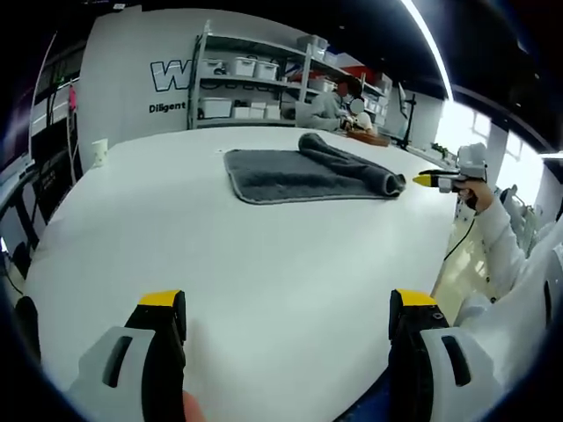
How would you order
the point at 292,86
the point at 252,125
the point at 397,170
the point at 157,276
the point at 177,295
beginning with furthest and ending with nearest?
the point at 252,125 > the point at 292,86 > the point at 397,170 > the point at 157,276 > the point at 177,295

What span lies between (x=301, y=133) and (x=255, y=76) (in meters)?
1.49

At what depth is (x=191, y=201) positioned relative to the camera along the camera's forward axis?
267 millimetres

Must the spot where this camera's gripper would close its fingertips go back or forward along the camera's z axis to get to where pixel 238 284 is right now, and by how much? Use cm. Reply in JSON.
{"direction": "forward", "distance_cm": 3.4}

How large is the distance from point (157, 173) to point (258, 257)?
1.090 ft

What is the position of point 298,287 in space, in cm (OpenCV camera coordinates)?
(1.3, 7.1, 16.4)

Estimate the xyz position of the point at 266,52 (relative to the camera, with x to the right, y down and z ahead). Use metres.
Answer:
(-0.280, -2.382, 2.021)

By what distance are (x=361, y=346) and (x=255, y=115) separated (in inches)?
108.94

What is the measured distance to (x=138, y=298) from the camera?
0.383 feet

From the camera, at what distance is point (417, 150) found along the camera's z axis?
7.856 ft

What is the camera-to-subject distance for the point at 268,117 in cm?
252.6

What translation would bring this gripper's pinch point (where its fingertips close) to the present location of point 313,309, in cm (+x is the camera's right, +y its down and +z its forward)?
(2.8, 3.4, 2.1)

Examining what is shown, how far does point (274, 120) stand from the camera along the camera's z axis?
2.51 meters

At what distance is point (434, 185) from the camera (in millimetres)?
317

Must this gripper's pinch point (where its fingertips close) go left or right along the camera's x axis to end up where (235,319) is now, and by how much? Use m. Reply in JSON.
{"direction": "left", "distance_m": 0.037}

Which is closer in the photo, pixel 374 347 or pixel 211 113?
pixel 374 347

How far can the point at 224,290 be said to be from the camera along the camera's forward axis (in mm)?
150

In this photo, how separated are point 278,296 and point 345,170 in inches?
14.04

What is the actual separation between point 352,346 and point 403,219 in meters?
0.27

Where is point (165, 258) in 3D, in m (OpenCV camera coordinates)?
(-0.127, 0.050, 0.166)

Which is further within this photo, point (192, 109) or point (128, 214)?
point (192, 109)

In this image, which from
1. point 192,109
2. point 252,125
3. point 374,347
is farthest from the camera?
point 252,125

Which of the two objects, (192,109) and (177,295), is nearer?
(177,295)

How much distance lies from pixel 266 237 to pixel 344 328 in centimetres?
13.4

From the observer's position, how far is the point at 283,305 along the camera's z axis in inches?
5.76

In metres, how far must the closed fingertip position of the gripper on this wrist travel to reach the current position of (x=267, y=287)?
0.04

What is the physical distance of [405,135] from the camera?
1779 millimetres
